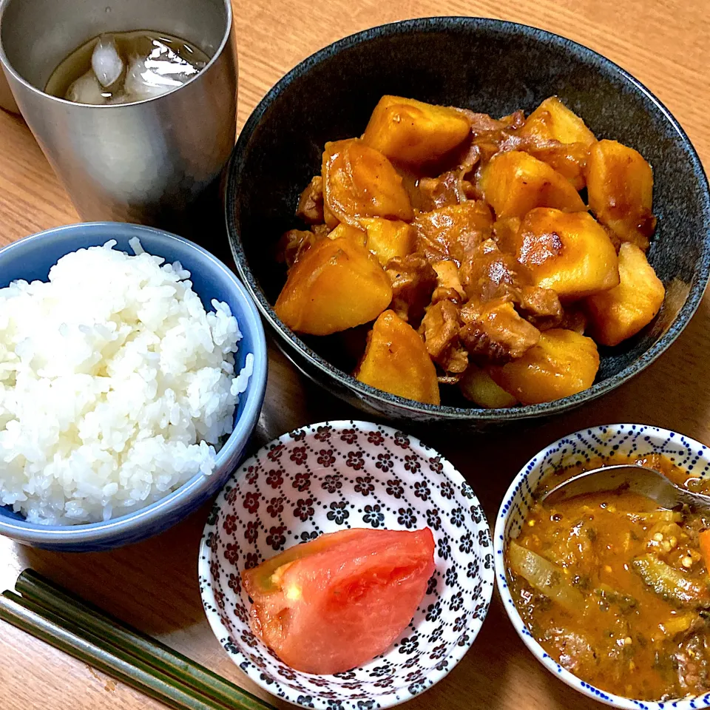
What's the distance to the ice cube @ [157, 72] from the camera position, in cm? That's 47cm.
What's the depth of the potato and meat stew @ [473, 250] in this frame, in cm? Approximately 47cm.
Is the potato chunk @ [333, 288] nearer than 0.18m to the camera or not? no
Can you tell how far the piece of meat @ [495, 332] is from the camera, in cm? The depth is 44cm.
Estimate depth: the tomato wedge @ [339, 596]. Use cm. About 43cm from the camera.
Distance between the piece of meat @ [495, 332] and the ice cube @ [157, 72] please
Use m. Around 0.18m.
